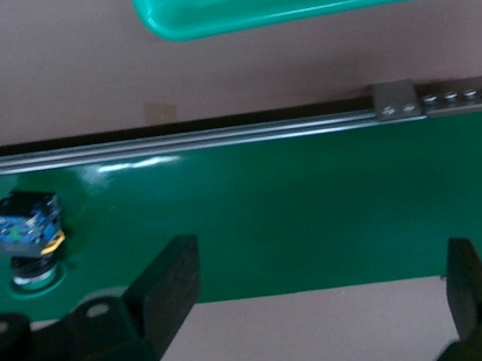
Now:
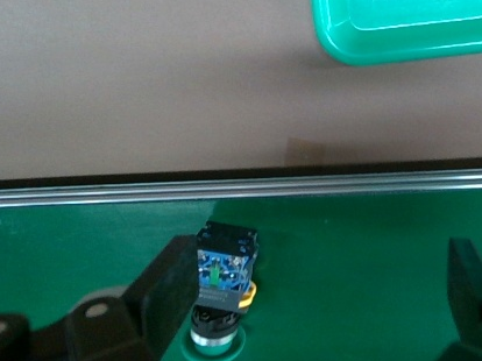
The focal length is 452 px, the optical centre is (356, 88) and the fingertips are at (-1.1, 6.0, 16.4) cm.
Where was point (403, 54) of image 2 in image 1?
[220, 27]
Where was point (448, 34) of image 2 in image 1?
[258, 6]
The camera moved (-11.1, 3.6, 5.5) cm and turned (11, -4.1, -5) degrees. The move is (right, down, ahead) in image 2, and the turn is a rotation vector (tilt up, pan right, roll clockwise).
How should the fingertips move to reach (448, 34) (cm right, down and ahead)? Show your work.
Same point in image 1: (258, 6)
Lens distortion: small
Corrected for the turn = (258, 6) rotated by (-11, 4.1, 5) degrees = (296, 87)
Parallax in x = 296 - 448 = -152 px
Pixels from centre = 296 - 356 = -60 px
Depth = (focal length * move right - pixels from centre * move ahead) / parallax = (452 * (-11.1) - (-60) * 5.5) / (-152) = (-5017.2 - (-330)) / (-152) = -4687.2 / (-152) = 30.8 cm
Right of the camera = (x - centre x) * depth / focal length = (448 - 356) * 30.8 / 452 = 6.3 cm
Down from the camera = (y - centre y) * depth / focal length = (34 - 88) * 30.8 / 452 = -3.7 cm
Offset = (right, down, depth) - fingertips = (6.3, -3.7, 30.8) - (-1.1, 6.0, 16.4) = (7.4, -9.7, 14.4) cm
Between the fingers? no
